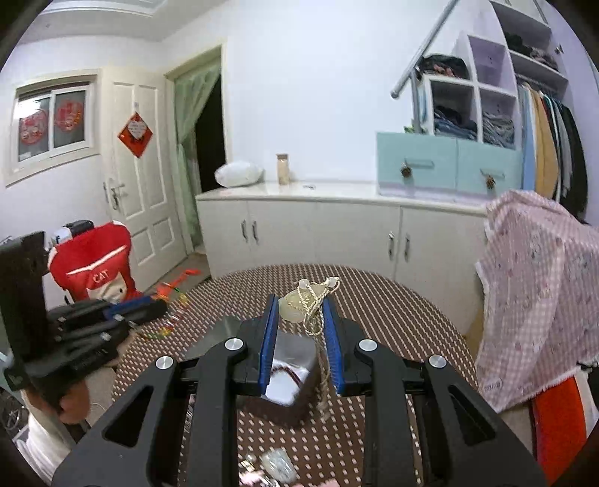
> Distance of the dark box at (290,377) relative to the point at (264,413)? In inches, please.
About 2 inches.
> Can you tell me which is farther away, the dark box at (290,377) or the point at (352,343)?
The dark box at (290,377).
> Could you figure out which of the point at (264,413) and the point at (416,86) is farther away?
The point at (416,86).
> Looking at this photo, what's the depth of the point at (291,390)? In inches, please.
About 7 inches.
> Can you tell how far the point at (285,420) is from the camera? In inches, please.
About 7 inches.
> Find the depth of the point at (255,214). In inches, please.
About 46 inches.
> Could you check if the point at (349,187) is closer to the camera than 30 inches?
No.
